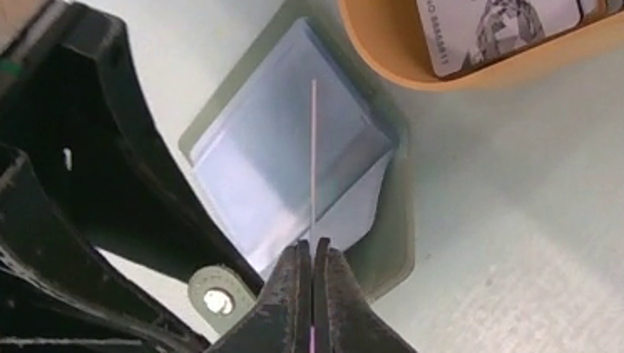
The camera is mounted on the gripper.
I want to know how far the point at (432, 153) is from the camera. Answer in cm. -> 28.1 cm
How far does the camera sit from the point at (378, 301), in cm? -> 30.1 cm
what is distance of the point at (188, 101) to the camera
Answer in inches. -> 14.3 in
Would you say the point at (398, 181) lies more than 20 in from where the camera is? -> no
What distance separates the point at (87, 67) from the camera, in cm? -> 21.1 cm
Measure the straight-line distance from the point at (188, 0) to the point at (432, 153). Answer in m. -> 0.154 m
